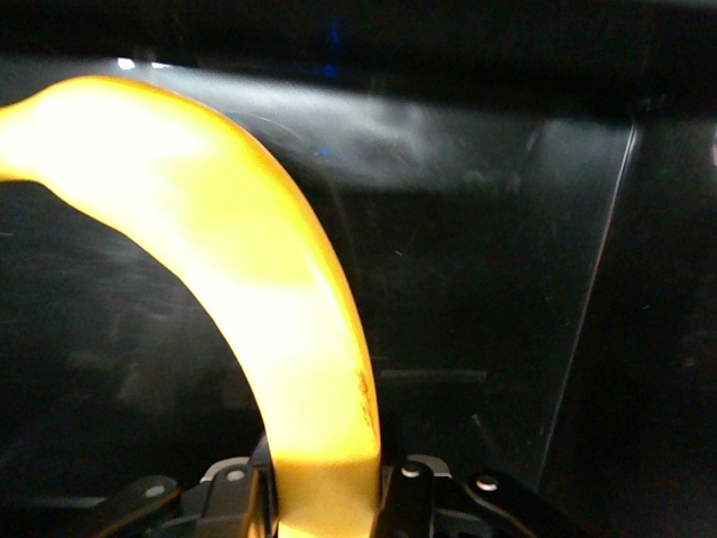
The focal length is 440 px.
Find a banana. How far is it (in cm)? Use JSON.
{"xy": [257, 280], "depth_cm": 9.2}
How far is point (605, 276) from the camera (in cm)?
18.5
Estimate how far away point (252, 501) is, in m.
0.10
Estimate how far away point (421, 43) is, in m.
0.14
